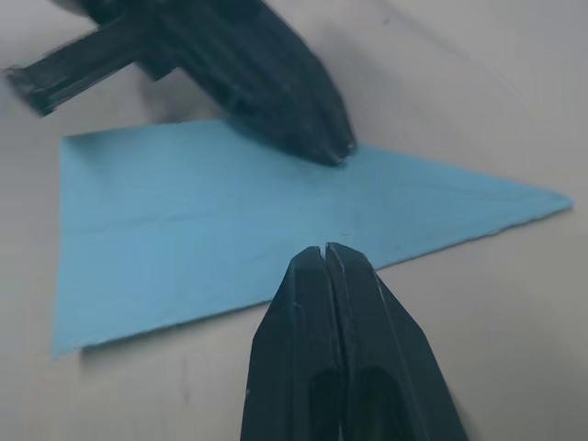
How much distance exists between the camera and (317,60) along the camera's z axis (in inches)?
4.61

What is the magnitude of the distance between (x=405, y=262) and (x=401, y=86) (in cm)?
8.2

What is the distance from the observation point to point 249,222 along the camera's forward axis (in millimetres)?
113

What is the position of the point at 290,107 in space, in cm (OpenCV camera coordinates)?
(-0.1, -3.4, 11.1)

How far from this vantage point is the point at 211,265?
103 mm

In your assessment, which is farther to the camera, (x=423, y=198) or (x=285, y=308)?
(x=423, y=198)

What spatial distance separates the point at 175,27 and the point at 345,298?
0.098 m

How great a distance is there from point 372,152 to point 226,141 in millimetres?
54

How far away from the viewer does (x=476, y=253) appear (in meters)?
0.104

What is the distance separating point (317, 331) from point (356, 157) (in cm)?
7.9

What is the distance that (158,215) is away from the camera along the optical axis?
11.5 centimetres

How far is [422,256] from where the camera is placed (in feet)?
0.343

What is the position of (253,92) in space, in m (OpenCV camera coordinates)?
(-0.013, -0.039, 0.112)

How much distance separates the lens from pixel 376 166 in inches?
4.93

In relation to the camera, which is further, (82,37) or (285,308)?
(82,37)

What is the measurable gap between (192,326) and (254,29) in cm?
8.9

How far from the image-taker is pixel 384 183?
0.395 feet

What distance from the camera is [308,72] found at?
114mm

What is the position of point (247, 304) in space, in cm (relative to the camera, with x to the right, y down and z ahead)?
(-1.2, 2.3, 9.5)

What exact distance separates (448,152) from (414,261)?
4.4 cm

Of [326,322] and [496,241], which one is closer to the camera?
[326,322]
